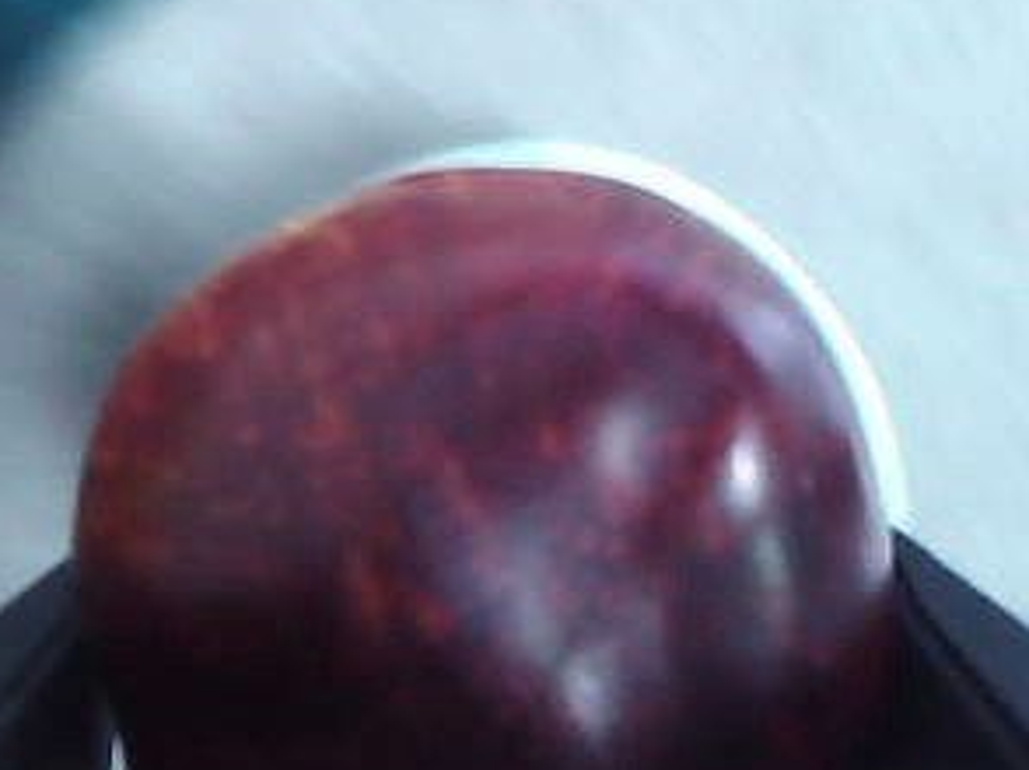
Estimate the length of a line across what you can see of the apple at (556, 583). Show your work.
True size: about 5.5 cm
Opposite edges: (92, 633), (886, 549)
Size in the image = sqrt((886 - 92)^2 + (633 - 549)^2) = 798 px
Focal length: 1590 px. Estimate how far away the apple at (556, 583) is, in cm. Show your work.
Distance = focal length * true size / size in the image = 1590 * 5.5 / 798 = 11.0 cm
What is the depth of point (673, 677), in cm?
10.0
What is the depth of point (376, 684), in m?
0.099
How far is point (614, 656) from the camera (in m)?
0.100
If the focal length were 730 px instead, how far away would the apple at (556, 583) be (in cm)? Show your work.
Distance = focal length * true size / size in the image = 730 * 5.5 / 798 = 5.0 cm
